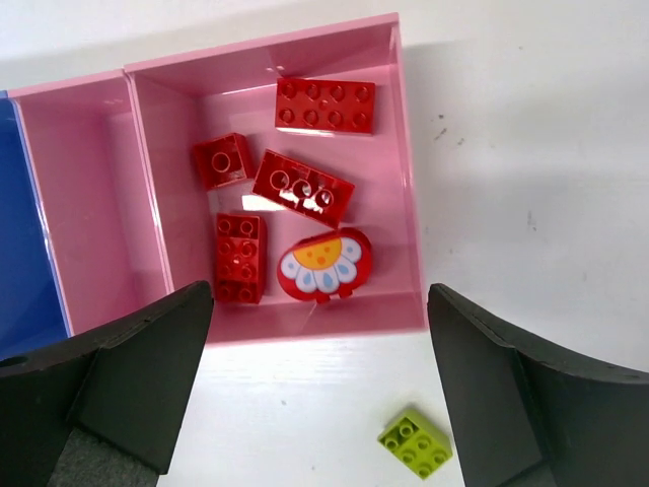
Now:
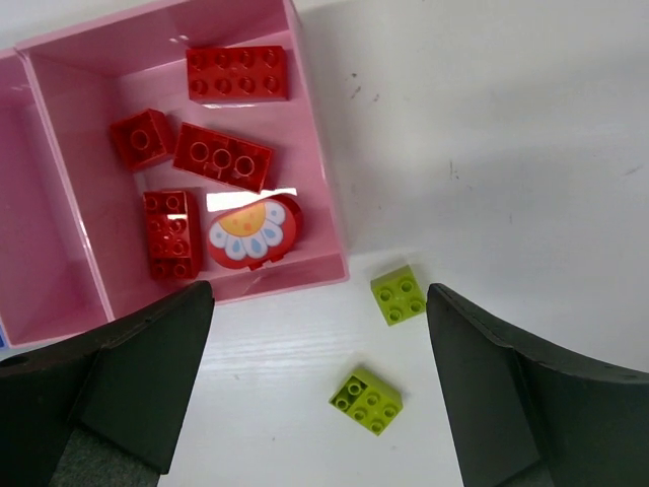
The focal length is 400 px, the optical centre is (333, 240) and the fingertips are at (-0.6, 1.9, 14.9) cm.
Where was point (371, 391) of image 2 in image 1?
[422, 434]
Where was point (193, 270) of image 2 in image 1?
[257, 295]
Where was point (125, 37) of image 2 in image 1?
[221, 63]
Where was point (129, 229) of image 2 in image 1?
[201, 250]
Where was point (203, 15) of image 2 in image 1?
[303, 46]
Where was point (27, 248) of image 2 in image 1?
[100, 256]
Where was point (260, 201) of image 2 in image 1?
[335, 235]
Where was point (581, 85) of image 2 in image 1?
out of view
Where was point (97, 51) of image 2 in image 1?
[196, 75]
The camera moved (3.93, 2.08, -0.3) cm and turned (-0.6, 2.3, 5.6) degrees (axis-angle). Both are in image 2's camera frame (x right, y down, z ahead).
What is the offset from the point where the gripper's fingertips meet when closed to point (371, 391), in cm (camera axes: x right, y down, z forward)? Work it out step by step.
In image 1: (422, 434)
Lens distortion: small
Corrected for the turn = (422, 434) rotated by (0.6, -2.3, -5.6) degrees = (423, 418)
Disparity in x = 423 - 371 = 52 px
Pixels from centre = 423 - 333 = 90 px
Depth = (focal length · move right - pixels from centre · move ahead) / disparity = (400 · 3.93 - 90 · (-0.3)) / 52 = (1572 - (-27)) / 52 = 1599 / 52 = 30.8 cm
Right of the camera = (x - centre x) · depth / focal length = (371 - 333) · 30.8 / 400 = 2.9 cm
Down from the camera = (y - centre y) · depth / focal length = (391 - 240) · 30.8 / 400 = 11.6 cm
From the fingertips = (right, down, depth) - fingertips = (2.9, 11.6, 30.8) - (-0.6, 1.9, 14.9) = (3.5, 9.7, 15.9) cm
Would the fingertips close on that exact spot? no
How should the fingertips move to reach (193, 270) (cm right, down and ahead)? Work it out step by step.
In image 1: (257, 295)
Lens distortion: small
Corrected for the turn = (257, 295) rotated by (0.6, -2.3, -5.6) degrees = (246, 299)
Disparity in x = 246 - 193 = 53 px
Pixels from centre = 246 - 333 = -87 px
Depth = (focal length · move right - pixels from centre · move ahead) / disparity = (400 · 3.93 - (-87) · (-0.3)) / 53 = (1572 - 26.1) / 53 = 1545.9 / 53 = 29.2 cm
Right of the camera = (x - centre x) · depth / focal length = (193 - 333) · 29.2 / 400 = -10.2 cm
Down from the camera = (y - centre y) · depth / focal length = (270 - 240) · 29.2 / 400 = 2.2 cm
From the fingertips = (right, down, depth) - fingertips = (-10.2, 2.2, 29.2) - (-0.6, 1.9, 14.9) = (-9.6, 0.3, 14.3) cm
Would the fingertips close on that exact spot? no
